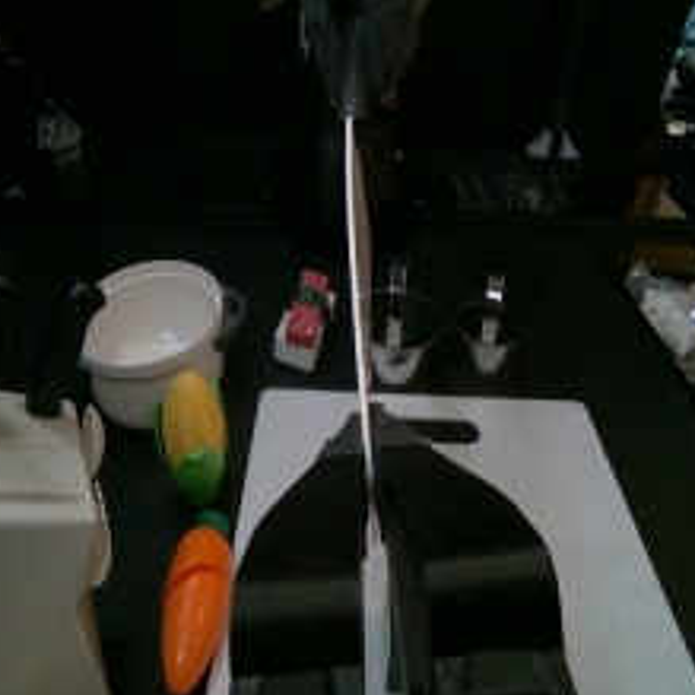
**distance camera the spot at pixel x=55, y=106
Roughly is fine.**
The depth is 71 cm.

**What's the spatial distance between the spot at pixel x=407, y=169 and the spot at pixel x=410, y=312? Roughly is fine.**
The distance is about 31 cm.

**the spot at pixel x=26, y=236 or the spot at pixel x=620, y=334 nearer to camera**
The spot at pixel x=620, y=334, I think.

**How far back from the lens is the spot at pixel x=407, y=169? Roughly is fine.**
Depth: 72 cm.

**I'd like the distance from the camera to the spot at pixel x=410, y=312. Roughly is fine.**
Estimated at 47 cm.

